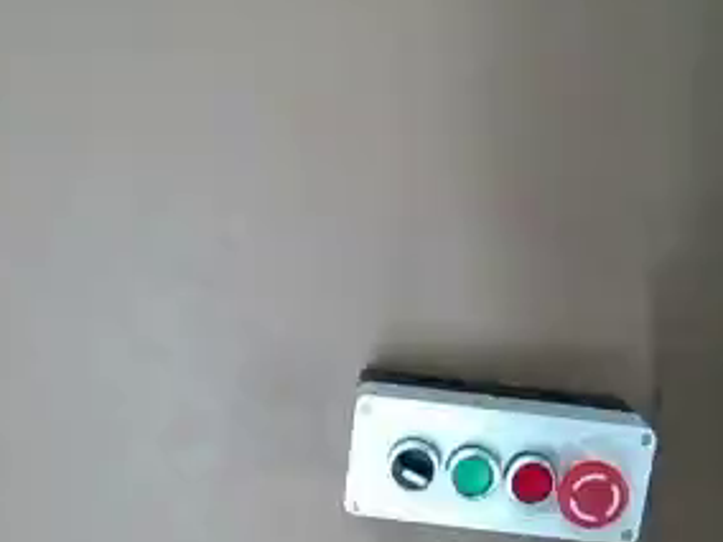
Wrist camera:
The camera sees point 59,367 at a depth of 24.2 in.
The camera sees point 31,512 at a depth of 24.7 in.
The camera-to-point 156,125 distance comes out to 23.4 in.
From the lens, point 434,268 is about 23.8 in away.
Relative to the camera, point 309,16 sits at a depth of 23.1 in.
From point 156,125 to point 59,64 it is 2.6 in.
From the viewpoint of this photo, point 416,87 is 23.3 in away.
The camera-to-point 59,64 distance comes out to 23.3 in.
